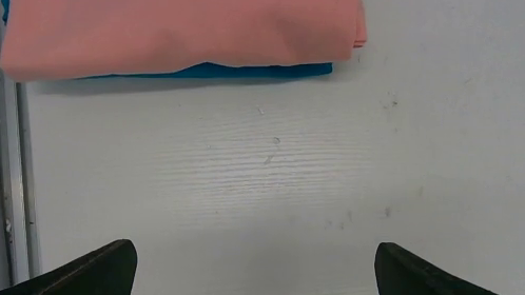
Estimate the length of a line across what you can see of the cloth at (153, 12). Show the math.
Physical size ~ 23.4 cm
Endpoints: (10, 12), (363, 12)
Size in the image = 363 - 10 = 353 px
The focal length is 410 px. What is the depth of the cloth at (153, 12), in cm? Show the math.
Depth = focal length * physical size / size in the image = 410 * 23.4 / 353 = 27.2 cm
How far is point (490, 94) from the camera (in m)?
0.321
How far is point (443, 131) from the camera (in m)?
0.322
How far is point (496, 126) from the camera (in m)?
0.321
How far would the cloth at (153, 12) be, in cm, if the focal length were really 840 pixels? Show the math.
Depth = focal length * physical size / size in the image = 840 * 23.4 / 353 = 55.7 cm
